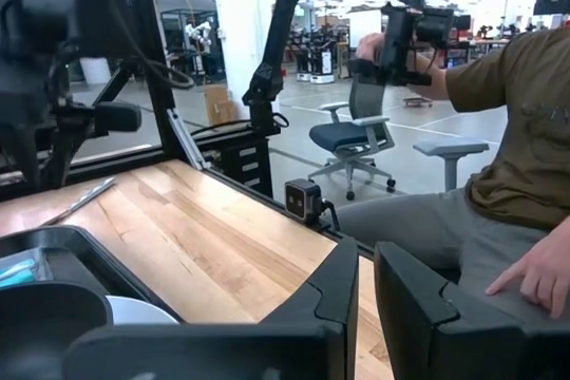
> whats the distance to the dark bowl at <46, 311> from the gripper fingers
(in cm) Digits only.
25.4
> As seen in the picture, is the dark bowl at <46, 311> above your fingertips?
no
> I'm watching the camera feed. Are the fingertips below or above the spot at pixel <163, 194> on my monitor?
below
